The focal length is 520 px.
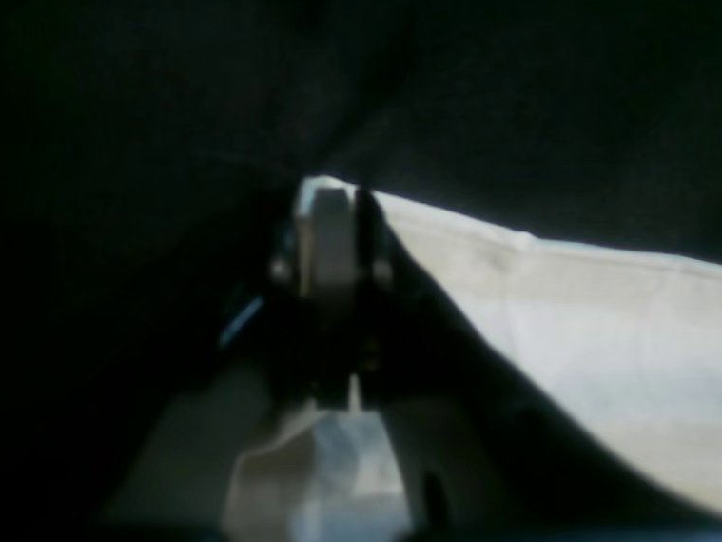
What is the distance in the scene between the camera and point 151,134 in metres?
0.110

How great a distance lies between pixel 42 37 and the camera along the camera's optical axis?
10.4 cm

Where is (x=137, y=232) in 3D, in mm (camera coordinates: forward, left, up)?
(111, 50, 8)

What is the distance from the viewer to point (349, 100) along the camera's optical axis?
0.121 metres

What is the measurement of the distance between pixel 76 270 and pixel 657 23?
0.155 metres

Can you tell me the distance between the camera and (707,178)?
14.7cm

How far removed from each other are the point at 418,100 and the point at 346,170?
0.081 ft

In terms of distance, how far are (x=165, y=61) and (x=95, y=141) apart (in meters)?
0.023

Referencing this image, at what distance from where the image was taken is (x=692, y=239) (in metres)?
0.149

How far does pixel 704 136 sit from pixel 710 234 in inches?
1.07

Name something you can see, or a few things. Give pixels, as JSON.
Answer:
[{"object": "cloth", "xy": [653, 357]}]

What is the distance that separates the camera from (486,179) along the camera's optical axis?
0.136 meters

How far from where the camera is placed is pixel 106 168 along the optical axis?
4.27 inches

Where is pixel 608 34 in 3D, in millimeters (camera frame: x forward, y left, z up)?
(134, -63, 61)

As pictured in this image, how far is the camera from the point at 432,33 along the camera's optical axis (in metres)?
0.125
